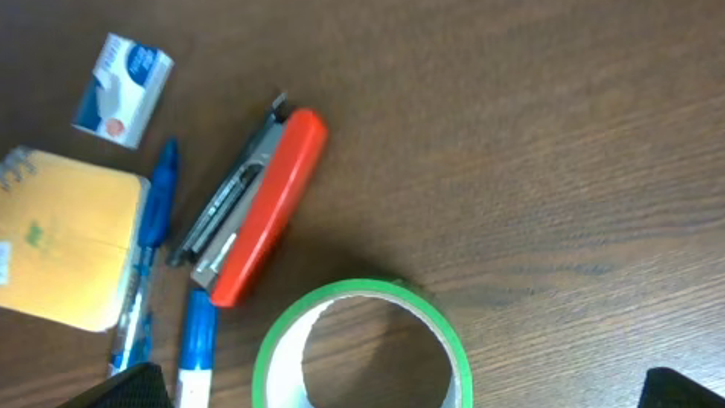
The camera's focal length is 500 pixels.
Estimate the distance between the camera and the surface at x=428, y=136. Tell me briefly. 25.2 cm from the camera.
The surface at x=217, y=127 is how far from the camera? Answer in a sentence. The camera is 26.9 cm from the surface at x=217, y=127.
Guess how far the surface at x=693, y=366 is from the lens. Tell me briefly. Estimated at 22.3 cm.
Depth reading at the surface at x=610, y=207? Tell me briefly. 23.5 cm.
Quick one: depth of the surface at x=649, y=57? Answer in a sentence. It's about 23.9 cm away.
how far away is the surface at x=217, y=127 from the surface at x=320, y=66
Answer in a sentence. The distance is about 6.4 cm.
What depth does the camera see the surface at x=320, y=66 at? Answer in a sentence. It's about 26.4 cm away.
